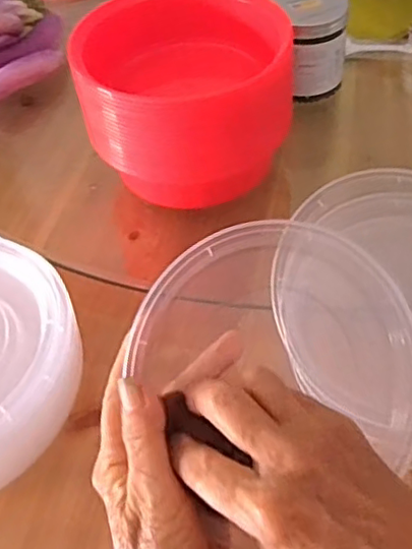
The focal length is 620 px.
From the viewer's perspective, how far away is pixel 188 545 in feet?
1.011

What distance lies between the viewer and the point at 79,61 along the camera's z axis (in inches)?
17.80

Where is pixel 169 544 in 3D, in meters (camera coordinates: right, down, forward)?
(-0.016, 0.121, 0.305)

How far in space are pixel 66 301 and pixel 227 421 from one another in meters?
0.184

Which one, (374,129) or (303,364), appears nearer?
(303,364)

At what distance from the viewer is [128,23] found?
480mm

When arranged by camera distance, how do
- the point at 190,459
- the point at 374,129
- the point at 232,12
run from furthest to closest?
the point at 374,129, the point at 232,12, the point at 190,459

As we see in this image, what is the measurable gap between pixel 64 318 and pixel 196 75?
0.231m

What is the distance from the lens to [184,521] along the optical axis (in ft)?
1.020

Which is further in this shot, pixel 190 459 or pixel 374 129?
pixel 374 129

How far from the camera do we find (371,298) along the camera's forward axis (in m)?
0.379

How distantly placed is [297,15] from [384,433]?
36.6 cm

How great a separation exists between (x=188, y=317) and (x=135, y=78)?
202mm

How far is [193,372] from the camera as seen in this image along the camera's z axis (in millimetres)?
360

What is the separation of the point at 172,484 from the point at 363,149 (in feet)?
1.291

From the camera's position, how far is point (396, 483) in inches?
11.68

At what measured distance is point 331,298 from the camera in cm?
38.6

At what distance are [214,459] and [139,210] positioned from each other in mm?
308

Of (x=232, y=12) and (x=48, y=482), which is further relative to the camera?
(x=232, y=12)

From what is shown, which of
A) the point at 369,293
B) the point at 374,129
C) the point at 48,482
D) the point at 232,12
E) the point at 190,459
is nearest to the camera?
the point at 190,459

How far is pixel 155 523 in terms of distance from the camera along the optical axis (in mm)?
308

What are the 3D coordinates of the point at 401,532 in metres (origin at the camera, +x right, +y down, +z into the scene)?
(0.085, 0.109, 0.280)

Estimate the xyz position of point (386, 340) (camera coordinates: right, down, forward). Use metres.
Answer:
(0.110, 0.039, 0.378)
